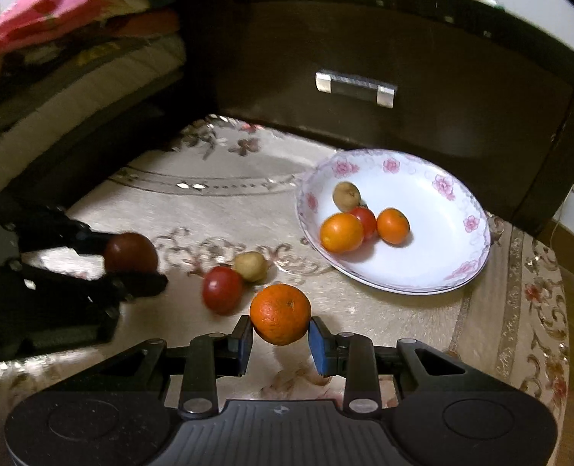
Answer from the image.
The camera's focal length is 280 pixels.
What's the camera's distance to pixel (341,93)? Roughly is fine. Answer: About 0.28 meters.
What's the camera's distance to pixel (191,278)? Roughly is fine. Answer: About 0.23 meters.
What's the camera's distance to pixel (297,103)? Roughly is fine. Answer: About 0.34 meters.
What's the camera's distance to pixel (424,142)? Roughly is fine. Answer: About 0.28 meters.
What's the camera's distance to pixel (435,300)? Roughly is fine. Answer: About 0.20 meters.
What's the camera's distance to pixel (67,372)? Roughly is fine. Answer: About 0.16 meters.
